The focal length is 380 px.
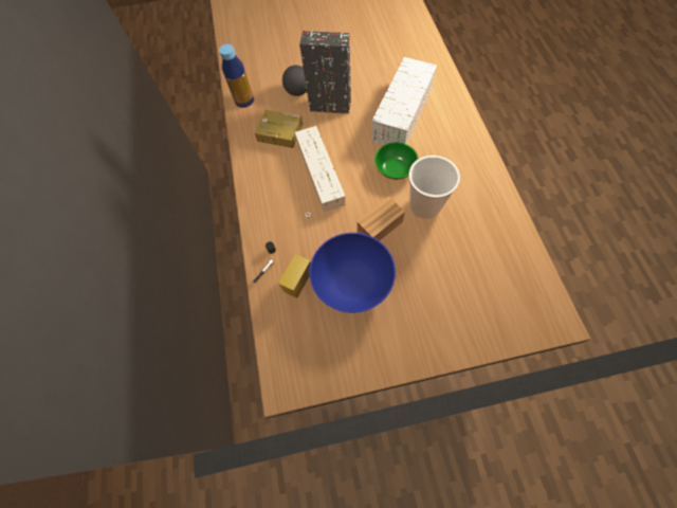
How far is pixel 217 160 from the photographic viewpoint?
203.5cm

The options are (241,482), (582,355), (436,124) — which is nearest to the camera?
(436,124)

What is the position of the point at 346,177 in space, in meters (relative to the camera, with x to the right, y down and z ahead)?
(0.017, -0.162, 0.811)

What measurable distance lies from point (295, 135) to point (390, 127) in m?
0.21

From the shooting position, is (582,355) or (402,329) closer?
(402,329)

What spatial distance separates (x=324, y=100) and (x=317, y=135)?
10.0 cm

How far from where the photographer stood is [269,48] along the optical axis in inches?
38.79

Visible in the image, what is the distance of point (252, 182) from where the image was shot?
32.18 inches

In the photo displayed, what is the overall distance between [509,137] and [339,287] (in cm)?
170.9

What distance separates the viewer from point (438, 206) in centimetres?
71.0

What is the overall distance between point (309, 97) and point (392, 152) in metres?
0.23

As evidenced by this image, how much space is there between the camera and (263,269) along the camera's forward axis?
72.3 centimetres

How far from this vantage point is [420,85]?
817 millimetres

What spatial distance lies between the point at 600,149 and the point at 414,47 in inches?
59.09

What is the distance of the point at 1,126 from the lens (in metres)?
0.65

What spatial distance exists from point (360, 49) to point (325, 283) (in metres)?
0.63

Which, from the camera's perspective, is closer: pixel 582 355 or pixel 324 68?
pixel 324 68

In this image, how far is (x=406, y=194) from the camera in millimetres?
786

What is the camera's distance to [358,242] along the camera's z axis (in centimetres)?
71.0

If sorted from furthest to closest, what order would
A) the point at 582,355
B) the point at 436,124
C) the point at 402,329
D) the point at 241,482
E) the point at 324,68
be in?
1. the point at 582,355
2. the point at 241,482
3. the point at 436,124
4. the point at 324,68
5. the point at 402,329

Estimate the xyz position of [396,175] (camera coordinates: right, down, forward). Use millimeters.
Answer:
(121, -165, 802)

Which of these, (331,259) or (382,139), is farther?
(382,139)

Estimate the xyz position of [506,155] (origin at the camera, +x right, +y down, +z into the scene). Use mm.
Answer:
(856, -505, 1957)
